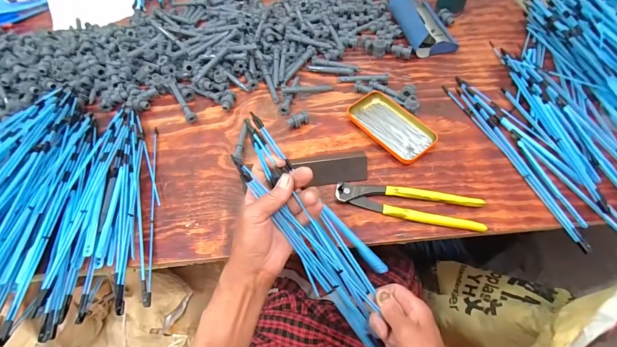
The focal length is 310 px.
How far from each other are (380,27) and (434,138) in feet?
1.01

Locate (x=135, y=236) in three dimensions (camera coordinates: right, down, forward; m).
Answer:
(-0.256, 0.094, 0.458)

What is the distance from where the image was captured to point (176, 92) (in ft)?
1.93

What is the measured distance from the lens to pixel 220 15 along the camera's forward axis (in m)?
0.72

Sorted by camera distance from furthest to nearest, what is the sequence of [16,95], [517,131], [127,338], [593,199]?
[127,338] → [16,95] → [517,131] → [593,199]

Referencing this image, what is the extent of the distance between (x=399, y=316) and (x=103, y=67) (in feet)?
2.34

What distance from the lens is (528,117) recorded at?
0.51 m

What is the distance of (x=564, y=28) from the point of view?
1.845 ft

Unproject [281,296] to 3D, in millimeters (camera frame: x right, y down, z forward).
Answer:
(-53, 237, 597)

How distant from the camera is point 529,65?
55.1 cm

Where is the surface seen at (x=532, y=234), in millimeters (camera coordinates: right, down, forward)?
(732, 199, 1012)

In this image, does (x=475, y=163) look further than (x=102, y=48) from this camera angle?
No

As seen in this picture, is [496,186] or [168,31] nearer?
[496,186]

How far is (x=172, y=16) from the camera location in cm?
75.4

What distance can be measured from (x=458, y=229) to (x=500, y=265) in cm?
86.8

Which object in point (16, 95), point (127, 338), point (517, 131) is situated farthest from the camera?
point (127, 338)

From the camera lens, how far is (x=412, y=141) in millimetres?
502

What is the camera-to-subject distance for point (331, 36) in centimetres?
64.6

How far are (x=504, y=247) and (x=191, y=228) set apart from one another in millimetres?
1082

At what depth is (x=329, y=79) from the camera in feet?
1.97

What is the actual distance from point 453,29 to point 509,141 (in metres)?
0.30

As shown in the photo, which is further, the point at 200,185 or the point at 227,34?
the point at 227,34

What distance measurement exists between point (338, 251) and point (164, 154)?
34.8cm
